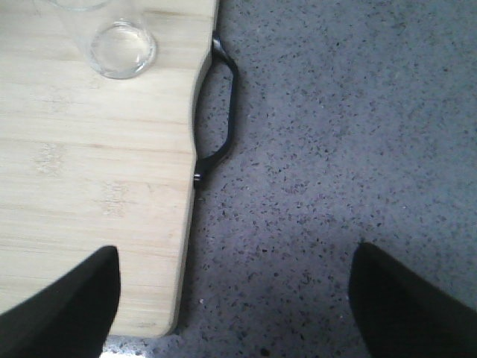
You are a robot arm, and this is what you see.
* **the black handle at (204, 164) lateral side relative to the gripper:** Left
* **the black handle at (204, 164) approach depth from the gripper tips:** 106 millimeters
